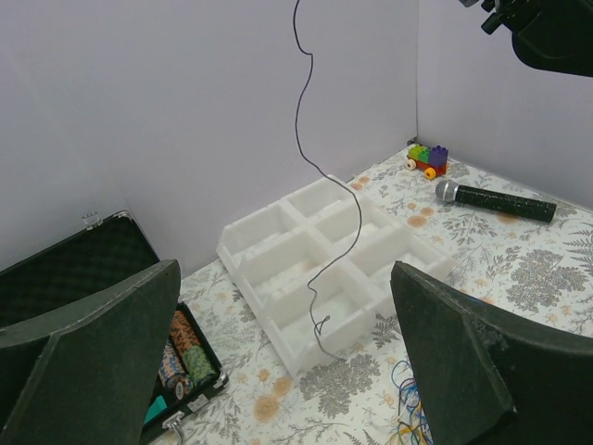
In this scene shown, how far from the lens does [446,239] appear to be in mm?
750

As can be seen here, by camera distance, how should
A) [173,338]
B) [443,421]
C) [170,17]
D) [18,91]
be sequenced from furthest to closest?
[173,338], [170,17], [18,91], [443,421]

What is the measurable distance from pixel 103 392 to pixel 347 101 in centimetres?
87.5

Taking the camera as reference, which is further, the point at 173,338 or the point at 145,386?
the point at 173,338

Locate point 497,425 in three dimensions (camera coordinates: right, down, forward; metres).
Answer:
(0.044, 0.042, 0.075)

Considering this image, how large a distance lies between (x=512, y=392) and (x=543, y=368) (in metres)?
0.01

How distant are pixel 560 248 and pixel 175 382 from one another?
0.73 meters

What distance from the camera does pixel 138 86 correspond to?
613 millimetres

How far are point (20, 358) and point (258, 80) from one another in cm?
73.3

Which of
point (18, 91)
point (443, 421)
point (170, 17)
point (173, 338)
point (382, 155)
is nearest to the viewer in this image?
point (443, 421)

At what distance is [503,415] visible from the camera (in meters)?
0.07

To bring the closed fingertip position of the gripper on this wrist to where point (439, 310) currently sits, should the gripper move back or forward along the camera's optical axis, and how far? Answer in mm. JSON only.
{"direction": "back", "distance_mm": 46}

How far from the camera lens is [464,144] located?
37.39 inches

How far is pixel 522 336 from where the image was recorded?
74mm

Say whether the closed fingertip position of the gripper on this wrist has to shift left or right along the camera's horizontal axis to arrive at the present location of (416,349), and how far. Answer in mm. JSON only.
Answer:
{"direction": "right", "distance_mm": 44}

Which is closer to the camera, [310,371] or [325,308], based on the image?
[310,371]

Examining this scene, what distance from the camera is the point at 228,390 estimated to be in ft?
1.98

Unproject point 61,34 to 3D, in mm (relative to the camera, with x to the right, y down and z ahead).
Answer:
(-333, -280, 526)

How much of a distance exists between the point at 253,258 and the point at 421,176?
492mm

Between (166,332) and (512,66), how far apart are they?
0.88 m

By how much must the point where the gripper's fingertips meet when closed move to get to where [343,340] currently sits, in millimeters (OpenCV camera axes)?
(90, 169, 443)

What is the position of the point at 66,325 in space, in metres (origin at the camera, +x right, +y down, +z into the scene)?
(-0.049, 0.022, 0.079)

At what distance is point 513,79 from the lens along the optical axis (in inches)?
29.97

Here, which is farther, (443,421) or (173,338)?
(173,338)

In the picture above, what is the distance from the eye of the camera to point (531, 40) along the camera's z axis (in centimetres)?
24.0

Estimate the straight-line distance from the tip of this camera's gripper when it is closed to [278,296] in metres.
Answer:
0.49

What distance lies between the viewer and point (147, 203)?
28.16 inches
